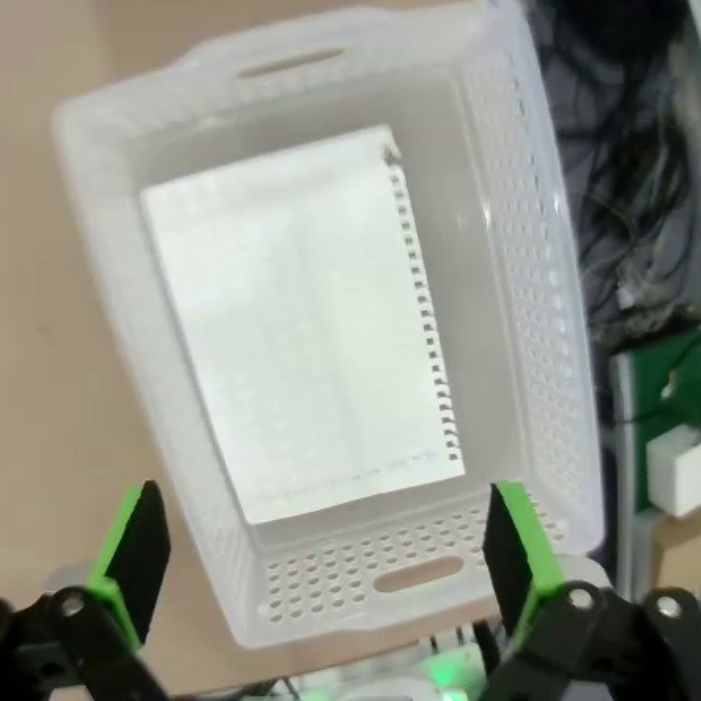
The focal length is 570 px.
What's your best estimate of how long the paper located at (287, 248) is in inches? about 8.2 in
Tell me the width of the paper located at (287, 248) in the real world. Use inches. about 5.4 in
